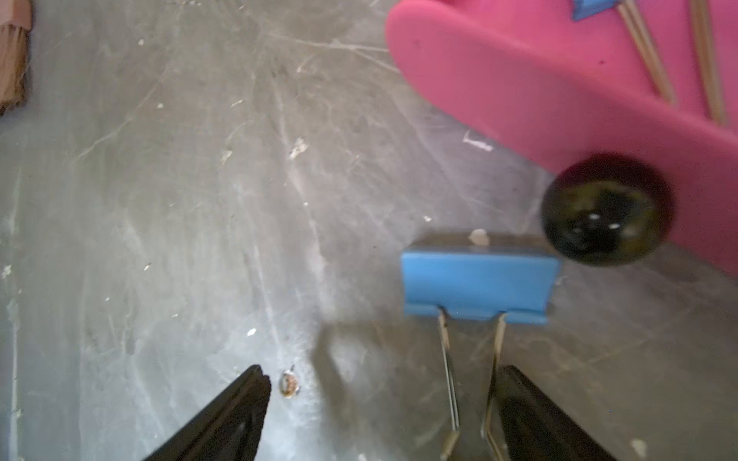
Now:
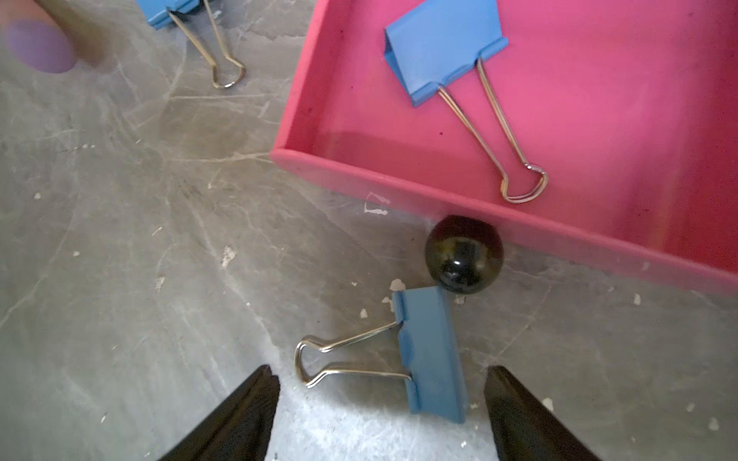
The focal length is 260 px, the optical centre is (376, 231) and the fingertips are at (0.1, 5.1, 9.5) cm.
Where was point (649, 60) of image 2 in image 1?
out of view
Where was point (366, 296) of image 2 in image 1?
[437, 237]
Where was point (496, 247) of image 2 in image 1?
[668, 211]
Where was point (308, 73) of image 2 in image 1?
out of view
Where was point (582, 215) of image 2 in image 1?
out of view
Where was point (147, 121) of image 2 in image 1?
out of view
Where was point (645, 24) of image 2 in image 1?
out of view
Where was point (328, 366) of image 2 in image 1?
[372, 296]
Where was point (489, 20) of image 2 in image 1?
out of view
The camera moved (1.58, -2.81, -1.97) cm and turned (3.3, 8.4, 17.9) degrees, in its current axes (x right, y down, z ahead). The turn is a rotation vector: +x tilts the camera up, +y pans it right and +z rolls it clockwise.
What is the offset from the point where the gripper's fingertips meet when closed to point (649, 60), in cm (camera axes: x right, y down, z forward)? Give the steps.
Match in image 1: out of view, so can't triangulate
Estimated depth ≈ 12.0 cm
Right of the camera ≈ 12.7 cm
Down from the camera ≈ -7.4 cm
Offset = (right, down, depth) - fingertips = (12.7, -7.4, 12.0) - (0.1, 5.1, 9.5) = (12.6, -12.5, 2.5) cm
Is that point where the fingertips would close? no
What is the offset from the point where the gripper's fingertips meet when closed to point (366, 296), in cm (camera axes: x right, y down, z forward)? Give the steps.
Match in image 1: (437, 237)
Lens distortion: small
Without the rotation = (437, 237) rotated by (-3.3, -8.4, -17.9) degrees = (400, 239)
Shift in y = 239 - 296 = -57 px
Pixels from centre = 239 - 231 = 8 px
Depth = (focal length * move down - pixels from centre * move ahead) / shift = (260 * (-2.81) - 8 * (-1.97)) / (-57) = (-730.6 - (-15.76)) / (-57) = -714.84 / (-57) = 12.5 cm
Right of the camera ≈ -0.5 cm
Down from the camera ≈ 2.9 cm
Offset = (right, down, depth) - fingertips = (-0.5, 2.9, 12.5) - (0.1, 5.1, 9.5) = (-0.6, -2.2, 3.0) cm
Is that point where the fingertips would close? no
